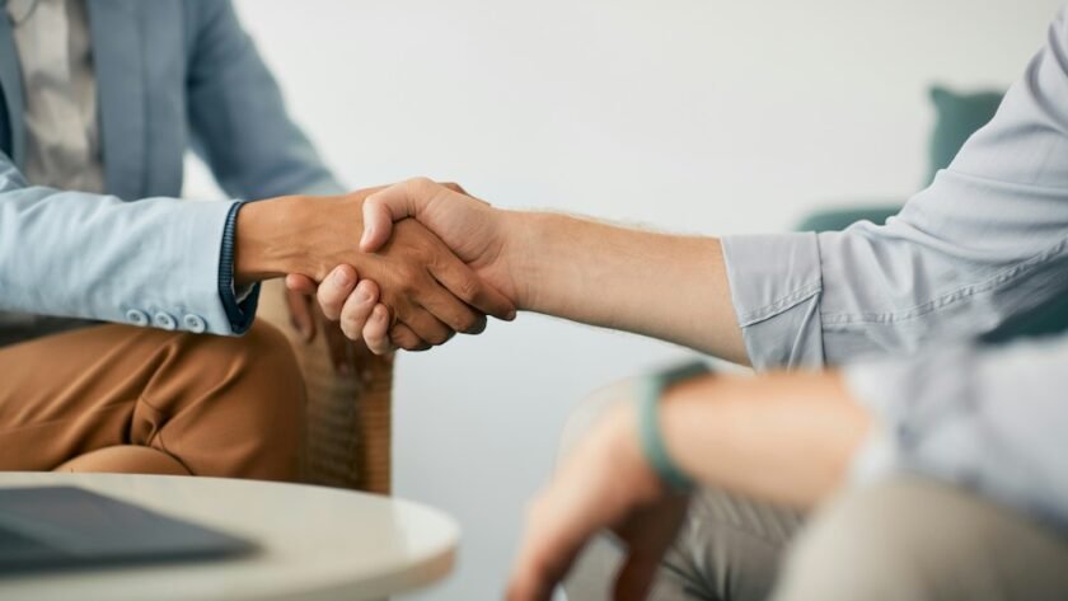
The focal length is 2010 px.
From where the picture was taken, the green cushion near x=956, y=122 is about 212 cm away.
